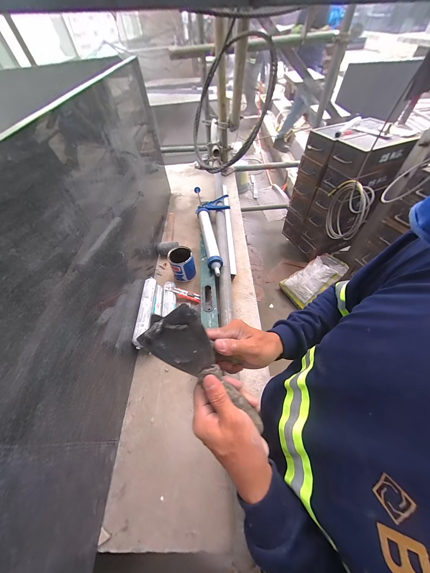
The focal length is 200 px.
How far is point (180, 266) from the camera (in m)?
0.821
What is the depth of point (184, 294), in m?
0.811
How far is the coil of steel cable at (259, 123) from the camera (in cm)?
51.2
